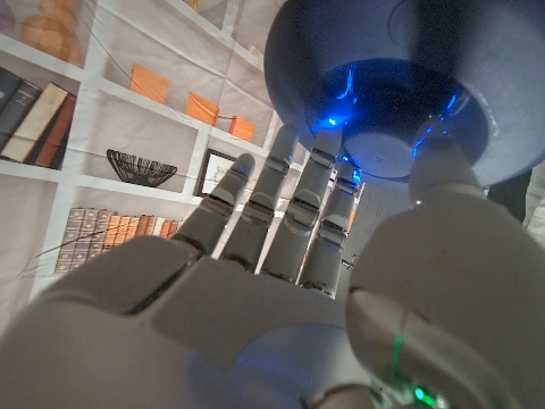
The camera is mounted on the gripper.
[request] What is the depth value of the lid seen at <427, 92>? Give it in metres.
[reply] That's 0.107 m.
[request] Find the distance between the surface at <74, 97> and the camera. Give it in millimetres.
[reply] Roughly 398 mm.
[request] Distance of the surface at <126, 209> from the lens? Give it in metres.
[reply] Looks like 0.481 m.
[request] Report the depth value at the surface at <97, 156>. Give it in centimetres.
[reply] 43.3 cm.
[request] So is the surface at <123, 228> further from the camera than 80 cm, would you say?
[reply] no
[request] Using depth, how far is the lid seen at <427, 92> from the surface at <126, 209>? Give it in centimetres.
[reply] Looks like 49.8 cm.
